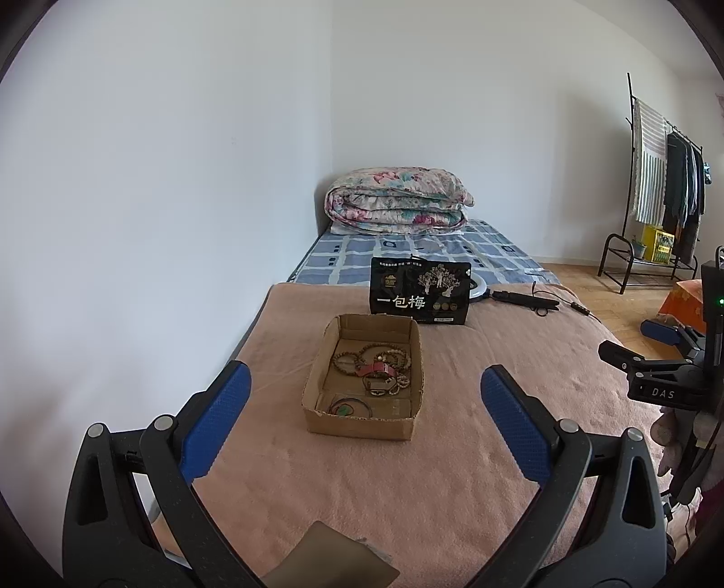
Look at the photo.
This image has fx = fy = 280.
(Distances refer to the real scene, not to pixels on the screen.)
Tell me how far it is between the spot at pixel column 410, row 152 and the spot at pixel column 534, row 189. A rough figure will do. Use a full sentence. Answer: The straight-line distance between the spot at pixel column 410, row 152 and the spot at pixel column 534, row 189 is 37 inches.
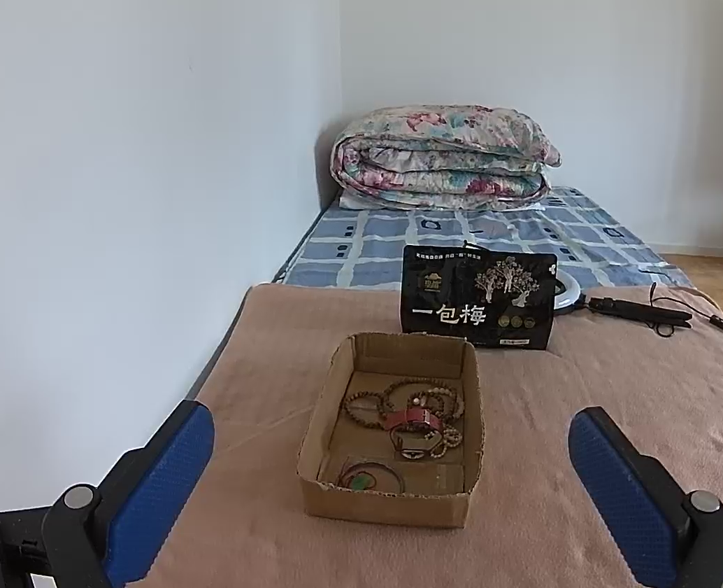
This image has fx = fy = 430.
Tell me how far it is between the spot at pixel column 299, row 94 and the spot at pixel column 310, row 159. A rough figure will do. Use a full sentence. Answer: The straight-line distance between the spot at pixel column 299, row 94 and the spot at pixel column 310, row 159 is 8 inches.
